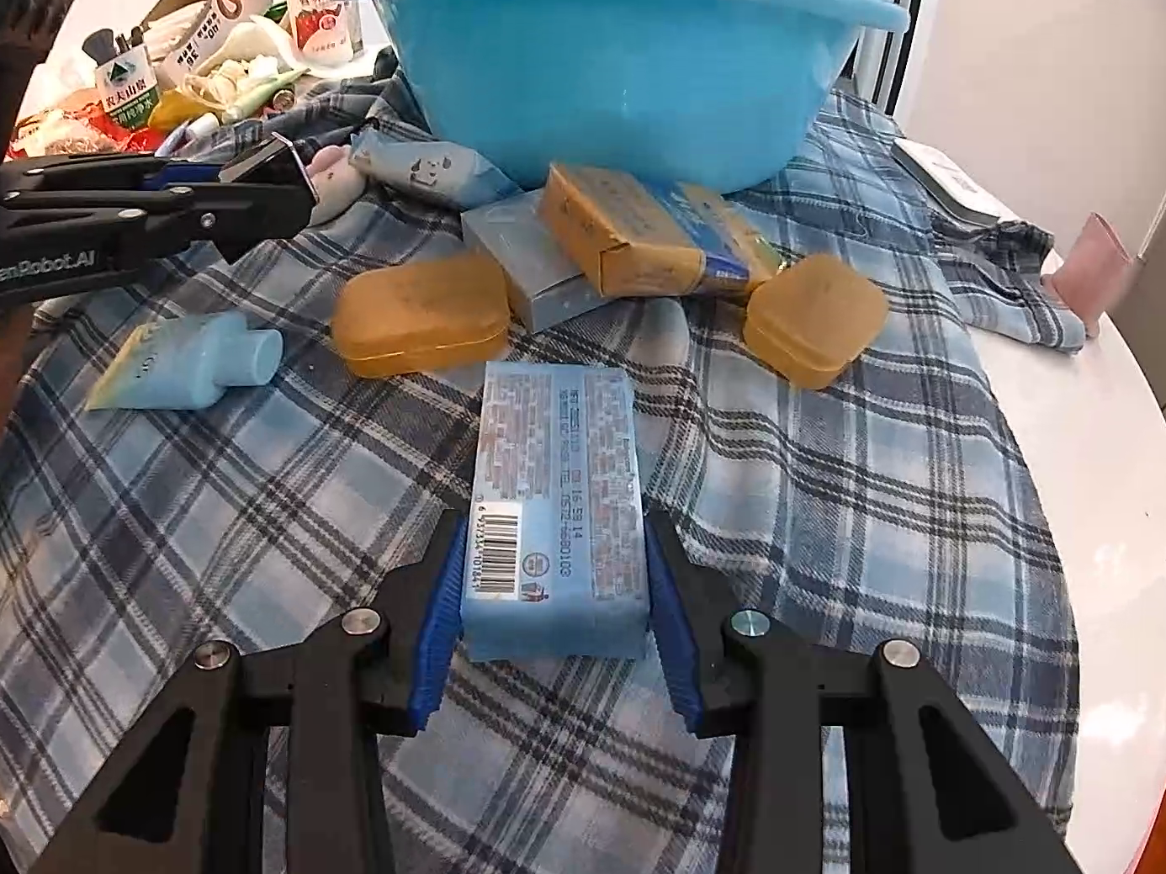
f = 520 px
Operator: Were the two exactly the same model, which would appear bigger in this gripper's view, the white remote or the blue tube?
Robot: the blue tube
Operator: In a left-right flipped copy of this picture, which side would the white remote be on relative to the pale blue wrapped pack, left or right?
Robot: left
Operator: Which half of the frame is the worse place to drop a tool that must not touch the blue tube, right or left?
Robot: left
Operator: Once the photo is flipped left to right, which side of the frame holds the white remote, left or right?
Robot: left
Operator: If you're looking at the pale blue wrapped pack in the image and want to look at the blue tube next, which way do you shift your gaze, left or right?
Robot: left
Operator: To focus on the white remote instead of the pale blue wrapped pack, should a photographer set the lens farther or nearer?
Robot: farther
